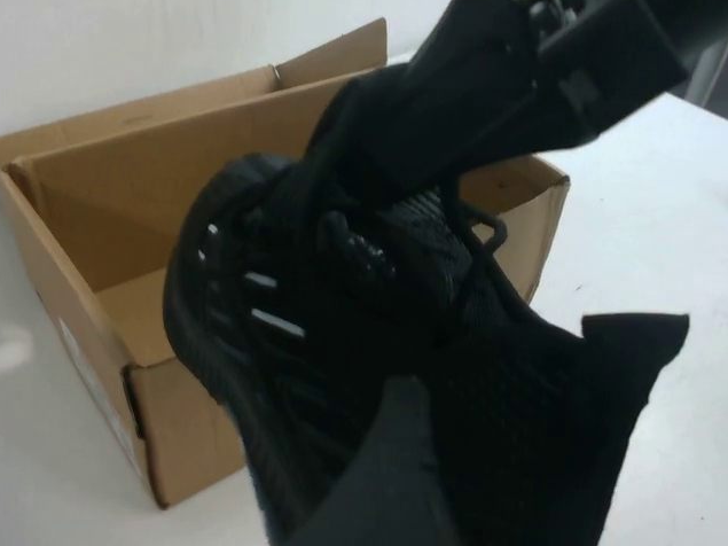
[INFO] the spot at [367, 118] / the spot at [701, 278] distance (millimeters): 485
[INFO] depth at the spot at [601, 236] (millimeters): 631
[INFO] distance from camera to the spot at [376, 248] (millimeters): 213
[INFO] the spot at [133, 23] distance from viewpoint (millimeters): 674
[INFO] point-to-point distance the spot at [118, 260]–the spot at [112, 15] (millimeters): 265
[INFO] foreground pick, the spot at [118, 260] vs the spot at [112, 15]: spot at [118, 260]
